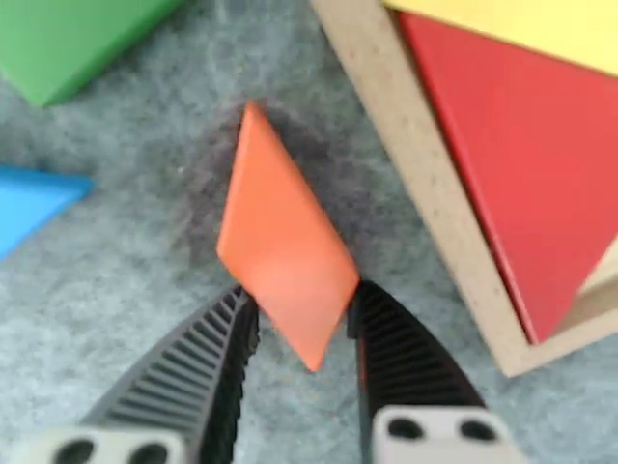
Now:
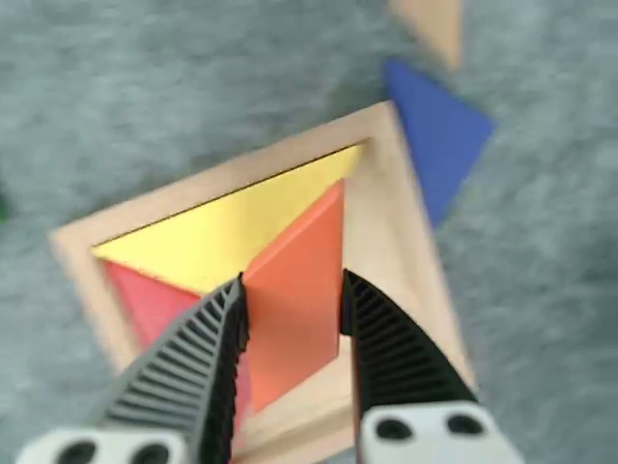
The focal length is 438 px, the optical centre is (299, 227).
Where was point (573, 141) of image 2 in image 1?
out of view
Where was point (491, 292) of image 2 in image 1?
out of view
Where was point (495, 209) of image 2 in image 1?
out of view
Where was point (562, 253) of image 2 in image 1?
out of view
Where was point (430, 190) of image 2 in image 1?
out of view
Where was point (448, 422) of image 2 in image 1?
on the gripper
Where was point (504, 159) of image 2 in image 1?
out of view
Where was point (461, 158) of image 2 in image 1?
out of view
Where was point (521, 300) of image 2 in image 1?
out of view
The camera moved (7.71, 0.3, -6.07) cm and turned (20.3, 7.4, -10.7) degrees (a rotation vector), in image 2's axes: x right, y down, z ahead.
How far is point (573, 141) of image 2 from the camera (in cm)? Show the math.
In image 1: out of view, so can't triangulate
Estimated depth ≈ 13.9 cm
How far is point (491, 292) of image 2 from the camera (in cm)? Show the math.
In image 1: out of view, so can't triangulate
Estimated depth ≈ 15.2 cm
